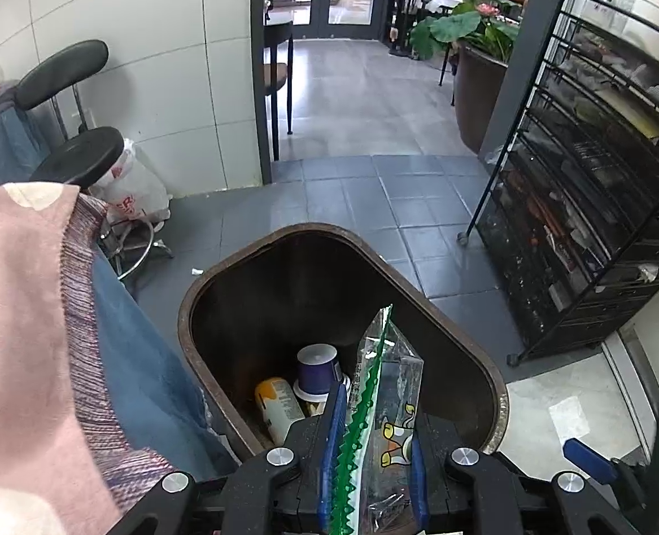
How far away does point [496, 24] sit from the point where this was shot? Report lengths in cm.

Looks like 137.1 cm.

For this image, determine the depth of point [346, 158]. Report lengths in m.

Approximately 1.409 m.

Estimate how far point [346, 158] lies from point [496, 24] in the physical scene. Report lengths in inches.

Roughly 46.2 in in a straight line.

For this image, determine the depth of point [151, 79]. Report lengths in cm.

Around 86.3 cm.

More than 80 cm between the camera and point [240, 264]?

No.

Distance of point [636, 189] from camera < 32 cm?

No.

